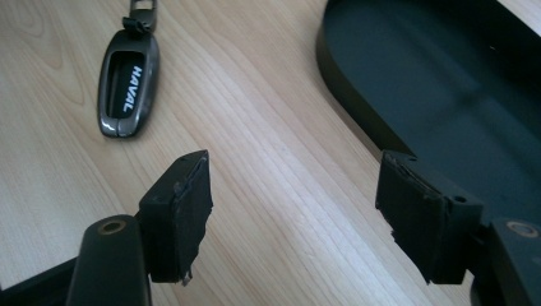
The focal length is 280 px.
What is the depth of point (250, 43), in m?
0.236
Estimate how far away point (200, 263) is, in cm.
18.1
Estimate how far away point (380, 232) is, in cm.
19.4
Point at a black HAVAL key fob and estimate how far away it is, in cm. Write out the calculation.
Location: (130, 66)
Opposite edges: (103, 64), (157, 72)
Size in the image = sqrt((157 - 103)**2 + (72 - 64)**2) = 55 px
Physical size ~ 3.9 cm
Depth = focal length * physical size / size in the image = 280 * 3.9 / 55 = 19.9 cm
